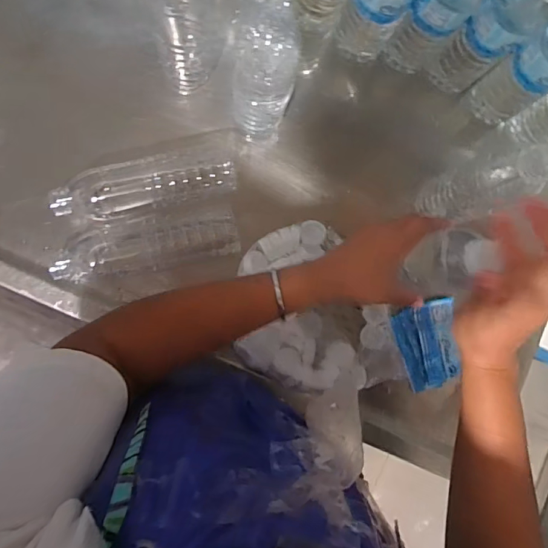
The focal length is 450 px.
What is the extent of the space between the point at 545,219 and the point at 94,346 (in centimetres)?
36.5

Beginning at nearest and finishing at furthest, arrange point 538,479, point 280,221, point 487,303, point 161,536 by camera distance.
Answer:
point 161,536
point 487,303
point 280,221
point 538,479

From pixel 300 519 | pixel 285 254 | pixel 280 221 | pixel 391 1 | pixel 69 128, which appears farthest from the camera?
pixel 69 128

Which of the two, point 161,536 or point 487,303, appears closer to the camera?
point 161,536

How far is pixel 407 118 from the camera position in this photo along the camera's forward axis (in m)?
0.607

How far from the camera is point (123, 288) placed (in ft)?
1.751

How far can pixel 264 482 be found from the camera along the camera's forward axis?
0.933 feet

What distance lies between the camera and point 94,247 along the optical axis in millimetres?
520

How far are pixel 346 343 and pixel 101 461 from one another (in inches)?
12.52

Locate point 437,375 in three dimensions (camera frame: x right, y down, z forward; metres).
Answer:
(0.203, 0.126, 0.559)

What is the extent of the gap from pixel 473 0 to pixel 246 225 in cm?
34.6

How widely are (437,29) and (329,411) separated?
39.9 cm

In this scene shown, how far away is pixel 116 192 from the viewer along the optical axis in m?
0.523

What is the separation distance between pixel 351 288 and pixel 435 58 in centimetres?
32.1

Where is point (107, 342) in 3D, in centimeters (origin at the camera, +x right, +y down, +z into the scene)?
(-13.3, 5.5, 36.0)

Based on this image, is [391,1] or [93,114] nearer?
[391,1]

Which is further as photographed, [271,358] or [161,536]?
[271,358]

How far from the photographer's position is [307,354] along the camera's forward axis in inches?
20.90

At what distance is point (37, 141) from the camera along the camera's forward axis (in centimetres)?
65.1

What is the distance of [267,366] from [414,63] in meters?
0.416

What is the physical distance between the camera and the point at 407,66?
571 mm

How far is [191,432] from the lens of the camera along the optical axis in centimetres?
31.6

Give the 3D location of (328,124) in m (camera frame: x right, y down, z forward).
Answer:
(0.073, -0.202, 0.608)
